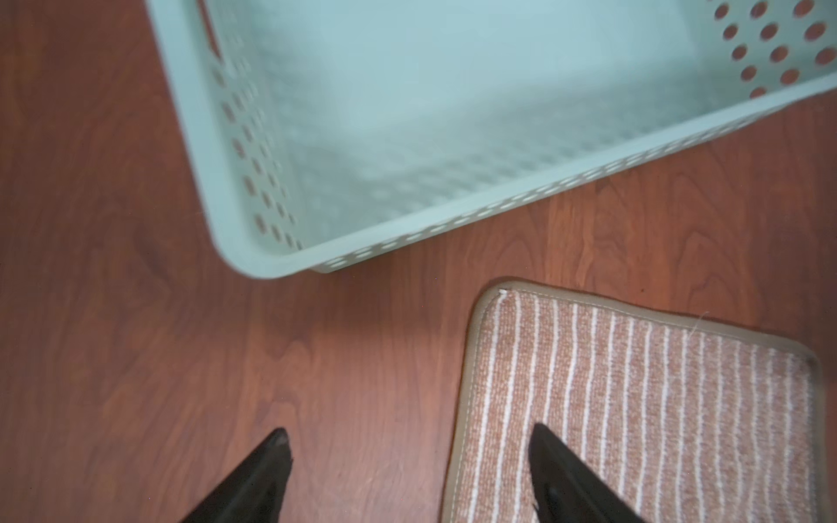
Is the fingertip distance to the mint-green basket at pixel (376,122) shorter than 3 in? Yes or no?

no

